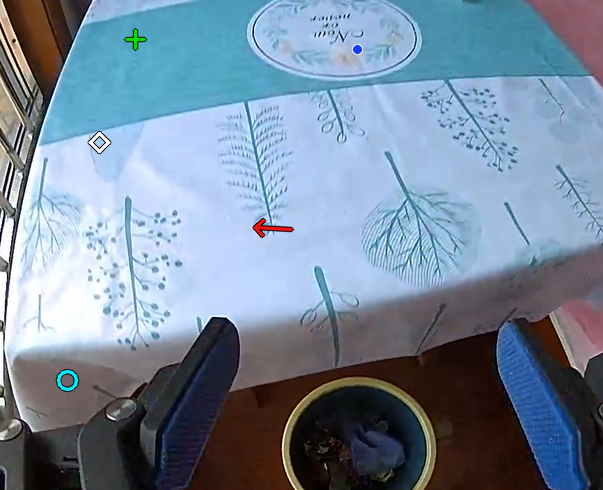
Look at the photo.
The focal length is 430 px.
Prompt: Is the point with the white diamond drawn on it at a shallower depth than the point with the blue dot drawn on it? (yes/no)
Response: Yes.

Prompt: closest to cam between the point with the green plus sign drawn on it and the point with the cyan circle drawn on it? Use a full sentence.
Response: Measured from the camera, the closer of the point with the green plus sign drawn on it and the point with the cyan circle drawn on it is the point with the cyan circle drawn on it.

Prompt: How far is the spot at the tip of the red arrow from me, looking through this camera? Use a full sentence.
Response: The range from the camera to the spot at the tip of the red arrow is 0.319 m.

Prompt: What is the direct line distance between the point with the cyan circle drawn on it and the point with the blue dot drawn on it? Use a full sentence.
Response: Taking depth into account, the point with the cyan circle drawn on it and the point with the blue dot drawn on it are 0.430 m apart.

